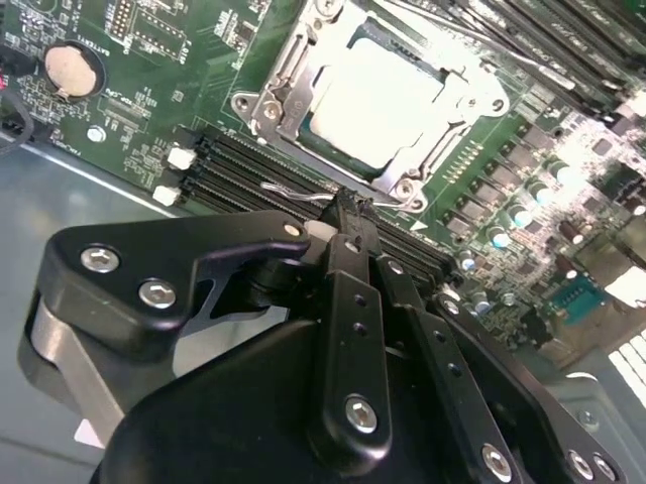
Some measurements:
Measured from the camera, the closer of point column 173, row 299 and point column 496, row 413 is point column 173, row 299.
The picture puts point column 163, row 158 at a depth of nineteen centimetres.
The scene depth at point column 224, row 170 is eighteen centimetres.
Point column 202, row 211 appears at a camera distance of twenty centimetres.
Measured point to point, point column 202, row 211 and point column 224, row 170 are three centimetres apart.
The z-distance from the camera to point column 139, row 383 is six centimetres.
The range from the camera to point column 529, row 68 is sixteen centimetres.
